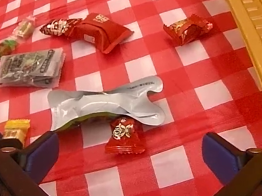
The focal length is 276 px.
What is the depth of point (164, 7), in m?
0.33
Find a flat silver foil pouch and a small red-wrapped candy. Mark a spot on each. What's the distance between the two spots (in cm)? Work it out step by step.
Flat silver foil pouch: pixel (108, 104), depth: about 23.2 cm
Small red-wrapped candy: pixel (125, 135), depth: about 21.4 cm
Offset in the image plane: about 2.7 cm
Depth offset = 23.2 - 21.4 = 1.8 cm
Distance = sqrt(offset in the image plane^2 + depth offset^2) = sqrt(2.7^2 + 1.8^2) = 3.2 cm
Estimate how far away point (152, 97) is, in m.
0.25
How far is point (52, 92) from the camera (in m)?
0.27
